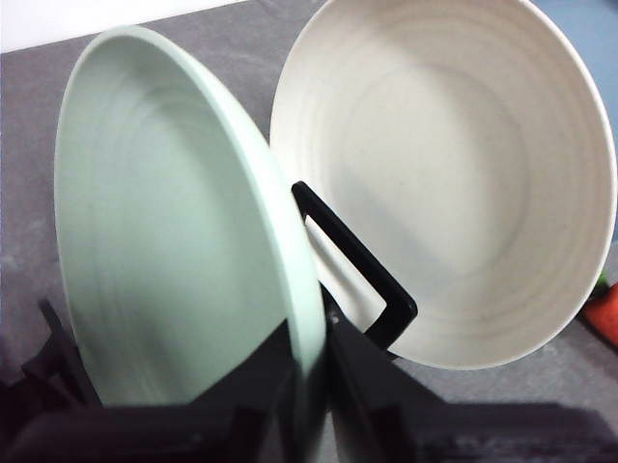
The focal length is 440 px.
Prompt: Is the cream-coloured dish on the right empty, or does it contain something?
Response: It is empty.

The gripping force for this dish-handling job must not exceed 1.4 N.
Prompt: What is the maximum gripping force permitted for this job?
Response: 1.4 N

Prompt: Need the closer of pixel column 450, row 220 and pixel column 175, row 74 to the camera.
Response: pixel column 175, row 74

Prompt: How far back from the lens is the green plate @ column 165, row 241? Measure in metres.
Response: 0.195 m

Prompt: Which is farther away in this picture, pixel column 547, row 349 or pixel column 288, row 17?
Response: pixel column 288, row 17

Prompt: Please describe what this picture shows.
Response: A pale green dish stands tilted on its edge in front of a cream-coloured dish, with black gripper parts around them and a grey surface beneath.

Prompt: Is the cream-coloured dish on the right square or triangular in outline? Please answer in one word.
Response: Round

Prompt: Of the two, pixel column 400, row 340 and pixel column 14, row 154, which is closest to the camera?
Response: pixel column 400, row 340

